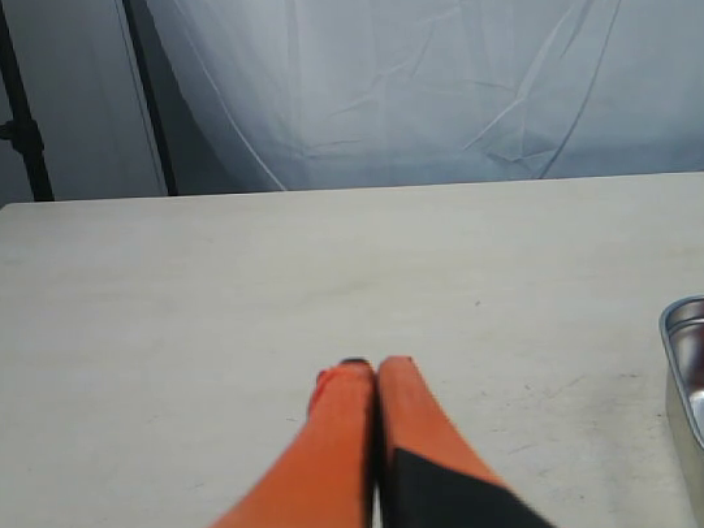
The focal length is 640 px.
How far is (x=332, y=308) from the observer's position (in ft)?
1.579

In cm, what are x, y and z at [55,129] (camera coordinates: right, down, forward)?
(-41.9, -19.1, 91.9)

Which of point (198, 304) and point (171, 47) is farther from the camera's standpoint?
point (171, 47)

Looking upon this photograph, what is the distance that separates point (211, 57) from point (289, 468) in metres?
0.667

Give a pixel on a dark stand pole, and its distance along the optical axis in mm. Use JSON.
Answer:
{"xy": [13, 78], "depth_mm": 665}

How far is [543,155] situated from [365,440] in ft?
2.261

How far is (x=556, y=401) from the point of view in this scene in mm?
384

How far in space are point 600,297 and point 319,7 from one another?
1.280 ft

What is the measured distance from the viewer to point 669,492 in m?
0.325

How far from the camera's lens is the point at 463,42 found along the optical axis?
2.168 feet

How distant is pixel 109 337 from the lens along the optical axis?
18.46 inches

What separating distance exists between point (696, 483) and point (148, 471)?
274 mm

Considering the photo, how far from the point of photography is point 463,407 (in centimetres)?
38.5

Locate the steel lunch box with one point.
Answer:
[681, 356]

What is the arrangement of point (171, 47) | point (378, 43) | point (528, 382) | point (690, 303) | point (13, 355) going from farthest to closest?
point (171, 47), point (378, 43), point (13, 355), point (528, 382), point (690, 303)

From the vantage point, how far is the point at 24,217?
2.167 feet

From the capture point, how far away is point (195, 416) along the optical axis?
39.3 cm

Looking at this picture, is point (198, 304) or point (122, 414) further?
point (198, 304)

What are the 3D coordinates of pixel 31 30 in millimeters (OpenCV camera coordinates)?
(-419, -307, 848)
